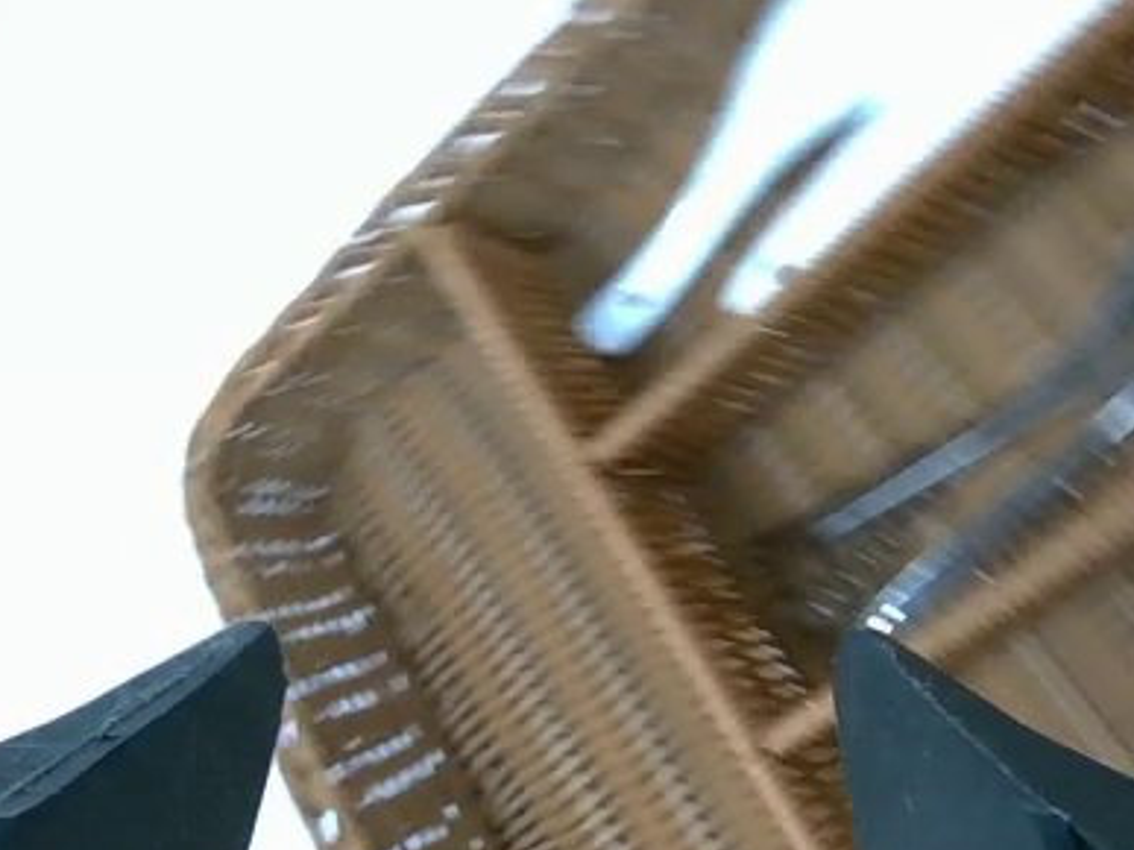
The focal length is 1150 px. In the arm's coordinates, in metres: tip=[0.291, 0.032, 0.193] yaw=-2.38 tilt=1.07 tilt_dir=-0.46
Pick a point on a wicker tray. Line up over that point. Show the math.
Wicker tray: at (561, 769)
Spot straight below the gripper: (941, 639)
Offset right in the picture ~ -0.114 m
Offset up in the picture ~ -0.041 m
Picture right, in the arm's axes = (cos(yaw), sin(yaw)) = (cos(-2.38), sin(-2.38)) = (-0.724, -0.690)
Picture up, in the arm's axes = (-sin(yaw), cos(yaw)) = (0.690, -0.724)
Move = offset right * picture right + offset up * picture up = -0.114 * (-0.724, -0.690) + (-0.041) * (0.690, -0.724) = (0.054, 0.108) m
Target = tip + move = (0.291, 0.032) + (0.054, 0.108) = (0.345, 0.140) m
Distance to move = sqrt(0.054**2 + 0.108**2) = 0.121 m
Lined up to begin with (within 0.02 m)? 0.121 >= 0.02, so no
